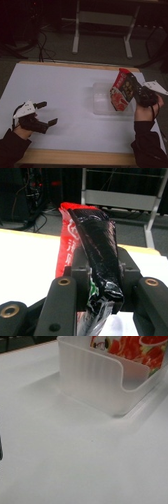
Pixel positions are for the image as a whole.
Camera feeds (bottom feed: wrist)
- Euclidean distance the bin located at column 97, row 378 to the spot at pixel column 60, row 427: 8.9 centimeters
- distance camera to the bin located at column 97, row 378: 30.5 centimeters
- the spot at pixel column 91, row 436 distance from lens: 28.8 centimeters
